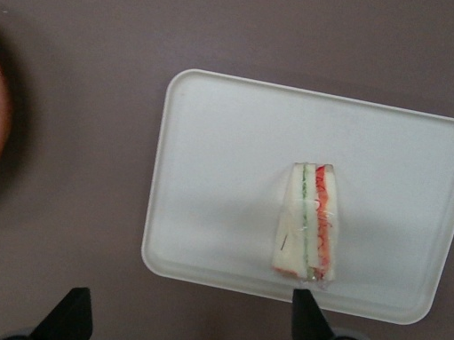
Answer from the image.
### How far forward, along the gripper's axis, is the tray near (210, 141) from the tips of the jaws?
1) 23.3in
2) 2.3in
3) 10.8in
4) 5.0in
3

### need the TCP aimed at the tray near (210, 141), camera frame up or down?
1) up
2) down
1

